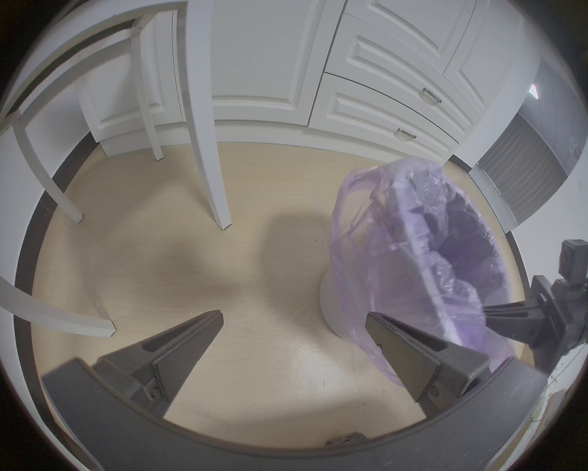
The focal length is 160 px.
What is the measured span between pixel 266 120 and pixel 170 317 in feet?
1.856

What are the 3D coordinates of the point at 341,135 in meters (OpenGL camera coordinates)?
(0.176, 0.367, -0.505)

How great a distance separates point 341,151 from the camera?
57.4 cm

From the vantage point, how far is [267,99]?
0.369 meters

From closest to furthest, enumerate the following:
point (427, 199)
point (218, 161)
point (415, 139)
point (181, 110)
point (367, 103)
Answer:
point (427, 199) → point (218, 161) → point (181, 110) → point (367, 103) → point (415, 139)

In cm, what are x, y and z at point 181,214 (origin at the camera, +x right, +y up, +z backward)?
(-25.8, 4.9, -31.8)

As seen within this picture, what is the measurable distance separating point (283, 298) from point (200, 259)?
178mm

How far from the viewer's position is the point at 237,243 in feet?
1.034

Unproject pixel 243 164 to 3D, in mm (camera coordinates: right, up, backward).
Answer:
(-150, 215, -437)

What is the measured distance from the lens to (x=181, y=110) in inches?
13.02

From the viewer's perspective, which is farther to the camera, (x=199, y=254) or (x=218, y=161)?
(x=199, y=254)

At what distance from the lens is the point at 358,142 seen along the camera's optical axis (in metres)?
0.534

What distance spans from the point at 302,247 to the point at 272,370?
0.243 meters

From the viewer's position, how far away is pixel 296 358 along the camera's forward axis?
9.08 inches

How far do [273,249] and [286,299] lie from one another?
105mm

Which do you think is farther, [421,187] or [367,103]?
[367,103]

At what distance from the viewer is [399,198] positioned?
97mm

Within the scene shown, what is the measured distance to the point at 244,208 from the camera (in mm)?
360

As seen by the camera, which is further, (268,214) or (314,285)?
(268,214)

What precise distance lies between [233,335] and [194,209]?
0.924 ft

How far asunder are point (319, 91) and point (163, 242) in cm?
56.2

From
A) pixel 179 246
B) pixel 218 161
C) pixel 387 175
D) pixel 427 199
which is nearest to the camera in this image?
pixel 387 175

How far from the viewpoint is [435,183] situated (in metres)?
0.140
